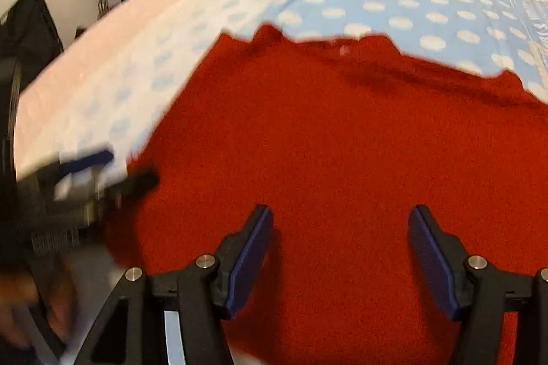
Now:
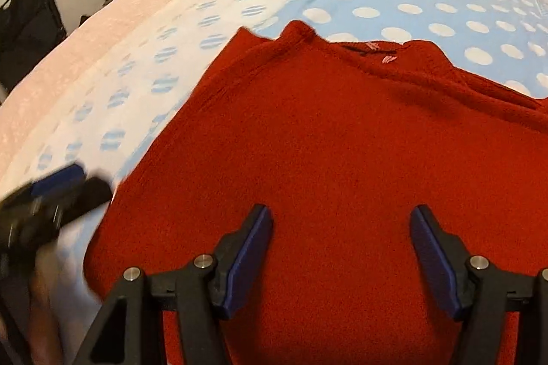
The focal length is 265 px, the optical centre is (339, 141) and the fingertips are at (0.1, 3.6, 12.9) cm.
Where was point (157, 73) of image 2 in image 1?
[154, 75]
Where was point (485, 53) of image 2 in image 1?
[440, 40]
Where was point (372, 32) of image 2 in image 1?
[336, 29]
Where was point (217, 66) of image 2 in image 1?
[202, 62]
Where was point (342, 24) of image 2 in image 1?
[311, 24]
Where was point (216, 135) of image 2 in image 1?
[208, 128]
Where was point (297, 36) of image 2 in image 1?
[268, 36]
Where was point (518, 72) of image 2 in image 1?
[472, 55]
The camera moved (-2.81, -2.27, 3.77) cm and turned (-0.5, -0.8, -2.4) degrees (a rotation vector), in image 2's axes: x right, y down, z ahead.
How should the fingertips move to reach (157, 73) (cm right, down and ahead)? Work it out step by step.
Same point in image 1: (154, 75)
Lens distortion: too large to triangulate
Depth by eye: about 21.3 cm
Right of the camera: about -18.3 cm
Down from the camera: about -6.8 cm
Offset = (right, down, depth) - fingertips = (-18.3, -6.8, 21.3) - (0.1, 3.6, 12.9) = (-18.4, -10.4, 8.4) cm
If I closed now, would that point be between the fingertips? no
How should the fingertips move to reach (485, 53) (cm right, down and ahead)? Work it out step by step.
Same point in image 1: (440, 40)
Lens distortion: too large to triangulate
Depth by eye: about 24.0 cm
Right of the camera: about 15.6 cm
Down from the camera: about -9.4 cm
Offset = (right, down, depth) - fingertips = (15.6, -9.4, 24.0) - (0.1, 3.6, 12.9) = (15.5, -13.0, 11.1) cm
If I closed now, would that point be between the fingertips? no
